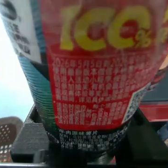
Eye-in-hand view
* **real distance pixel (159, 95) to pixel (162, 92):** 0.4 inches
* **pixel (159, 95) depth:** 13.3 inches
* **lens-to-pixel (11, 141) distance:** 14.7 inches
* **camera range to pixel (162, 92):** 13.5 inches
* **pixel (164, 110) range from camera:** 12.9 inches
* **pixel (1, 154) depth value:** 14.4 inches
